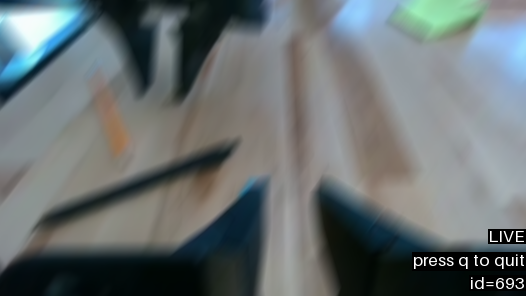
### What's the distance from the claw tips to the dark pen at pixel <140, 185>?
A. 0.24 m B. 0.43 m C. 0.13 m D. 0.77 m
C

